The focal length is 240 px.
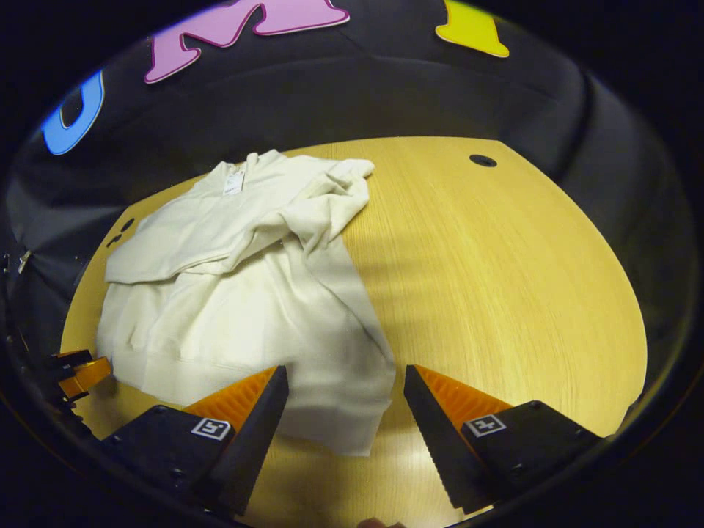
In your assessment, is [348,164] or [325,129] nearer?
[348,164]

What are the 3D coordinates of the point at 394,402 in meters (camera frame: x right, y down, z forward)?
(0.036, 0.124, 0.152)

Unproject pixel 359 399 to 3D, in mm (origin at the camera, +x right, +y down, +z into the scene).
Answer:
(8, 118, 153)

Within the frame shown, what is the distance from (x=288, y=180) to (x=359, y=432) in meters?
0.388

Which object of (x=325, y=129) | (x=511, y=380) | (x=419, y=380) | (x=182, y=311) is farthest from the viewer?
(x=325, y=129)

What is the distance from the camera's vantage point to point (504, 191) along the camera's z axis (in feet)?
1.038

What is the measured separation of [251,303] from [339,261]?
0.326 feet

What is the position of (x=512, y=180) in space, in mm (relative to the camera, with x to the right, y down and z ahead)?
(305, -178, 336)

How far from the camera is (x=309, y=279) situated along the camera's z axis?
0.729ft

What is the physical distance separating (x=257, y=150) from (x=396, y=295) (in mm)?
471

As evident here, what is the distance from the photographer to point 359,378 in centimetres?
16.5

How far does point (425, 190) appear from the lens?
0.322 metres

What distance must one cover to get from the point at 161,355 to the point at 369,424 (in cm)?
20.7

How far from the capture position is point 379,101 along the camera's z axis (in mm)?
353

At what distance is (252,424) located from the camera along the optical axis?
72mm

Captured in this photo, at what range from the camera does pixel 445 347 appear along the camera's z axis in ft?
0.587

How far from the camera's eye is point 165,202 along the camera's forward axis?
430 millimetres

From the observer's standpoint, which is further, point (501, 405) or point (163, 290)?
point (163, 290)

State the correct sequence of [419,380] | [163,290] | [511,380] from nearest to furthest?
[419,380] → [511,380] → [163,290]

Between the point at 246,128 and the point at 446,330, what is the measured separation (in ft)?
1.702

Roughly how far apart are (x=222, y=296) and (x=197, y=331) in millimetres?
50

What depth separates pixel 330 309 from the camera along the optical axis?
20.4 centimetres

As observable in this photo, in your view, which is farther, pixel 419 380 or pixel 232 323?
pixel 232 323
